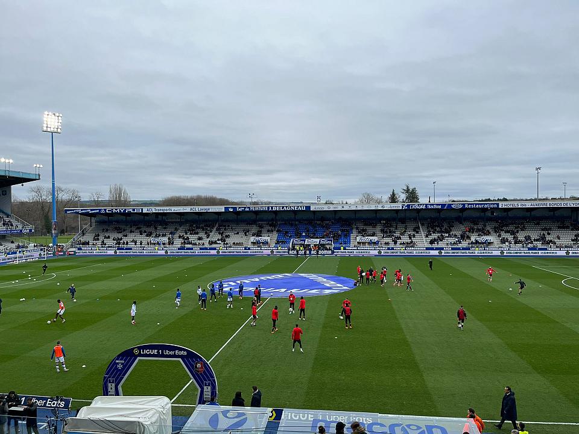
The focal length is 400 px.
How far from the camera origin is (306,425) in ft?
31.0

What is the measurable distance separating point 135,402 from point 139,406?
12.6 inches

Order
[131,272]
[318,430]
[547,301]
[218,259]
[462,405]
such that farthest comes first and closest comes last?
[218,259] → [131,272] → [547,301] → [462,405] → [318,430]

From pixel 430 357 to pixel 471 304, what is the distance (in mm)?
11291

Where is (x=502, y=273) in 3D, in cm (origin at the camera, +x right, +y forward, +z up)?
(2132, 4009, -564)

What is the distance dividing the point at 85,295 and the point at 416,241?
49367 mm

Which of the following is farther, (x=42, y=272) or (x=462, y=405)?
(x=42, y=272)

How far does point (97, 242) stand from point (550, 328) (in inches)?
2657

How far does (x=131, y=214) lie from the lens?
76.5 meters

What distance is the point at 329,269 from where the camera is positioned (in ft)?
148

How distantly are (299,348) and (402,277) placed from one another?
892 inches

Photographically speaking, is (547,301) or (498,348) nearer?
(498,348)

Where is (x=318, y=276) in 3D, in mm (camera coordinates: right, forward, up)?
(2812, 39344, -5890)

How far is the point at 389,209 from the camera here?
67.1 meters

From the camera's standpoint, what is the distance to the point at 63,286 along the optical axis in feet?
115

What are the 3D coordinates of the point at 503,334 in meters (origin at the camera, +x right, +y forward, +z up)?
(10.45, 19.53, -5.75)

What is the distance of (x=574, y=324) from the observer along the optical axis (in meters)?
21.0

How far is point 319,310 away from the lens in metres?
25.1

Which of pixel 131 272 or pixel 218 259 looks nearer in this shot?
pixel 131 272

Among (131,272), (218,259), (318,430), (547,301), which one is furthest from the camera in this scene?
(218,259)

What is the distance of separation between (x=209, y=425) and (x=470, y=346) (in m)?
13.1

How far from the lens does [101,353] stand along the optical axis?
57.3 feet

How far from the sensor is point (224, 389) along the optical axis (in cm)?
1373
